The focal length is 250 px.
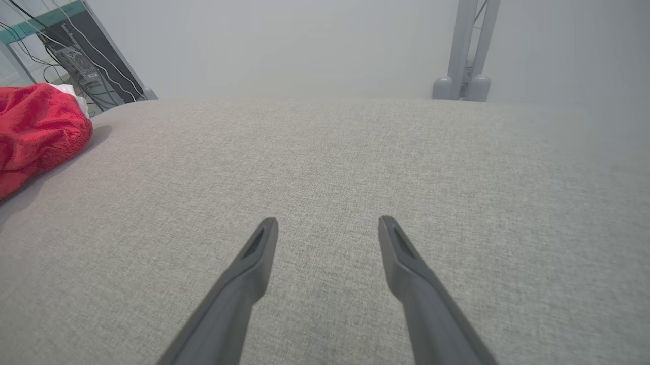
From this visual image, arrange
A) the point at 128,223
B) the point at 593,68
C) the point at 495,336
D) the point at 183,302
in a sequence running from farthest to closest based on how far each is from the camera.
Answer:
the point at 593,68
the point at 128,223
the point at 183,302
the point at 495,336

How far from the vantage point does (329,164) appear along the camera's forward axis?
0.21 metres

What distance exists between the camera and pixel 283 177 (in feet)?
0.68

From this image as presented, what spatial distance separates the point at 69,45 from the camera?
1.18 metres

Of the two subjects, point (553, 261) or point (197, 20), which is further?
point (197, 20)

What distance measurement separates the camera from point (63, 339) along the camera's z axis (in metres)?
0.15

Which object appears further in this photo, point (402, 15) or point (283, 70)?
point (283, 70)

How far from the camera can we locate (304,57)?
604mm

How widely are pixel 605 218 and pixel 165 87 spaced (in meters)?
1.08

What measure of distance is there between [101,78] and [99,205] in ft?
5.32

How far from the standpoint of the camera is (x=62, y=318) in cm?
16.0

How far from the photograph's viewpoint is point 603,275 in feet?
0.40

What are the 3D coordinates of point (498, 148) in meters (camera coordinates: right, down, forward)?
(0.137, -0.043, 0.195)

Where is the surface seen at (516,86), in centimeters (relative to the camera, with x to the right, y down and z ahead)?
(40.0, -24.5, 51.0)

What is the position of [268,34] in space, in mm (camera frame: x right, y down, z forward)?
(-136, -404, 591)

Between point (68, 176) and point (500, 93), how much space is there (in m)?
0.76

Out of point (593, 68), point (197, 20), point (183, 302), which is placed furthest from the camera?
point (197, 20)

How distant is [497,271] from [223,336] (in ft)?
0.45

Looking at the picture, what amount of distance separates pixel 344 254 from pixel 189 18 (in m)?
0.78

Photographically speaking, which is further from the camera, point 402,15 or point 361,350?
point 402,15

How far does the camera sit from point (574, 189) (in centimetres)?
15.7

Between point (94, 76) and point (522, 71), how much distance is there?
6.154ft

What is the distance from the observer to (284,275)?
0.15 m
